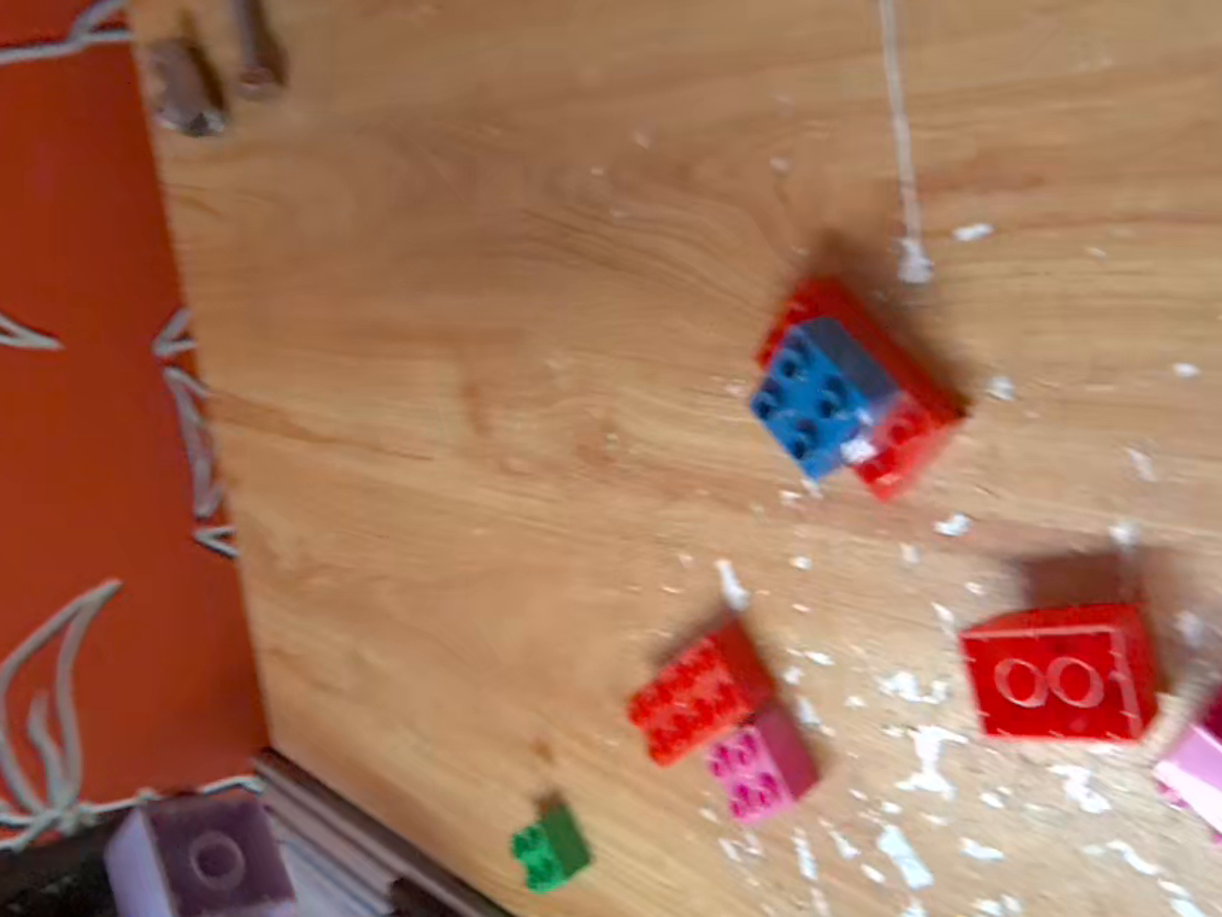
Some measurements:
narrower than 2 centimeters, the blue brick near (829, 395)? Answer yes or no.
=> no
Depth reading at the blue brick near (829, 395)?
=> ~27.4 centimeters
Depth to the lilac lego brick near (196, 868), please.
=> ~23.6 centimeters
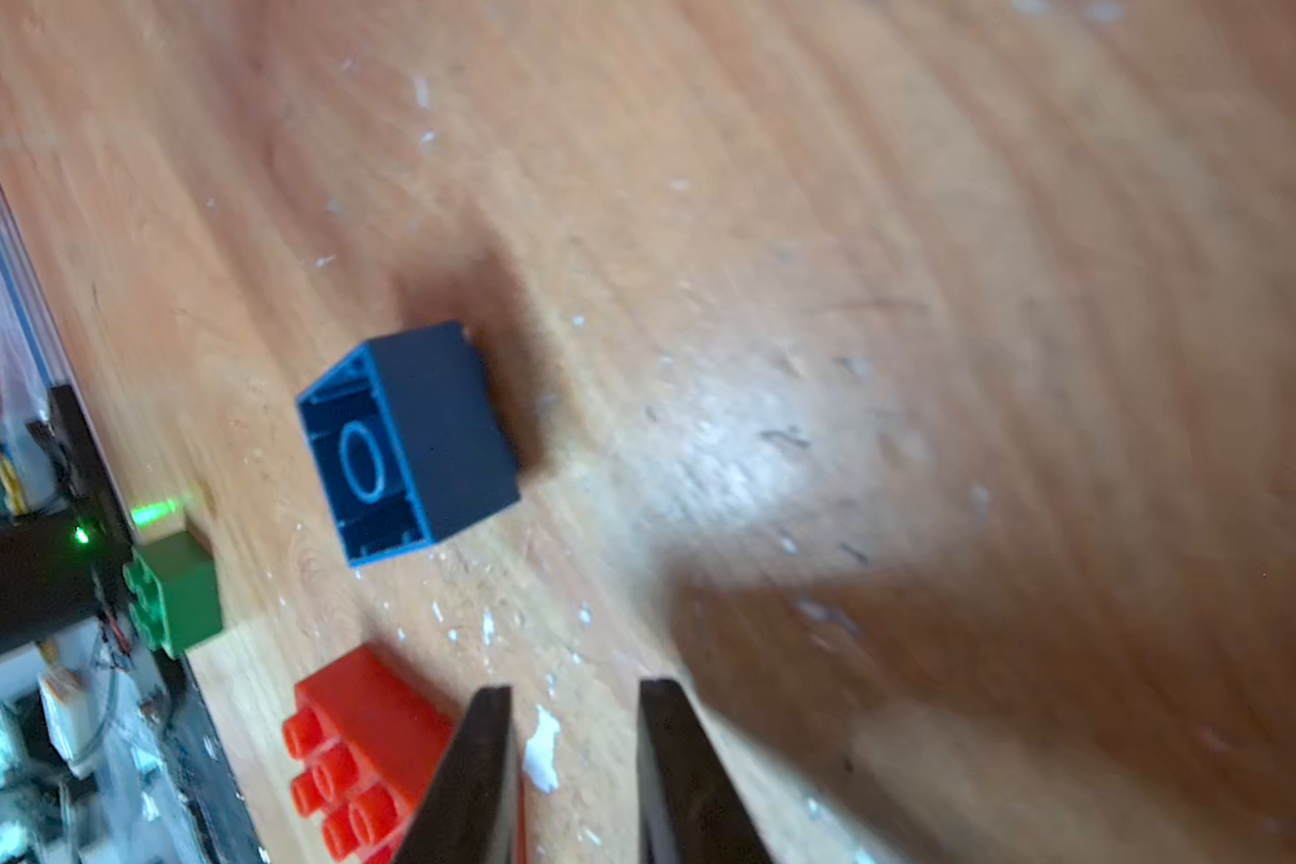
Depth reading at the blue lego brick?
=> ~10.5 centimeters
